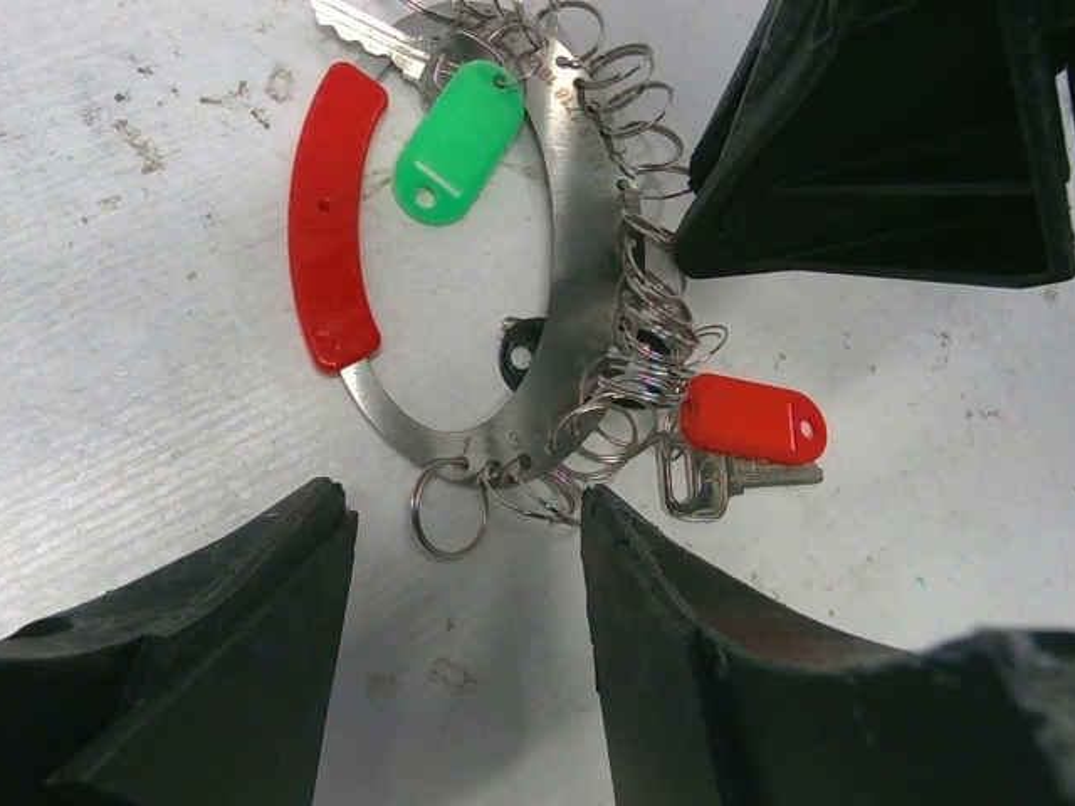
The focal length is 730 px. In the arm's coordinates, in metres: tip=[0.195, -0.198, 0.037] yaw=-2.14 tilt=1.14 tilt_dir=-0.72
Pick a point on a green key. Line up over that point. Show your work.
Green key: at (467, 130)
Going straight down, the gripper lands at: (430, 507)
Error right in the image ≈ 0.005 m
Error up in the image ≈ 0.097 m
Image right, in the arm's axes = (cos(yaw), sin(yaw)) = (cos(-2.14), sin(-2.14)) = (-0.539, -0.842)
Image up, in the arm's axes = (-sin(yaw), cos(yaw)) = (0.842, -0.539)
Move = error right × image right + error up × image up = 0.005 × (-0.539, -0.842) + 0.097 × (0.842, -0.539) = (0.079, -0.056) m
Target = tip + move = (0.195, -0.198) + (0.079, -0.056) = (0.274, -0.254) m
Distance to move = √(0.079² + (-0.056)²) = 0.097 m
Lined up already (within 0.02 m)? 0.097 ≥ 0.02, so no
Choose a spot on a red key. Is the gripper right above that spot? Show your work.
Red key: at (755, 420)
Going straight down, the gripper lands at: (430, 507)
Error right in the image ≈ 0.089 m
Error up in the image ≈ 0.026 m
Image right, in the arm's axes = (cos(yaw), sin(yaw)) = (cos(-2.14), sin(-2.14)) = (-0.539, -0.842)
Image up, in the arm's axes = (-sin(yaw), cos(yaw)) = (0.842, -0.539)
Move = error right × image right + error up × image up = 0.089 × (-0.539, -0.842) + 0.026 × (0.842, -0.539) = (-0.026, -0.089) m
Target = tip + move = (0.195, -0.198) + (-0.026, -0.089) = (0.169, -0.287) m
Distance to move = √((-0.026)² + (-0.089)²) = 0.093 m
Lined up (within 0.02 m)? 0.093 ≥ 0.02, so no
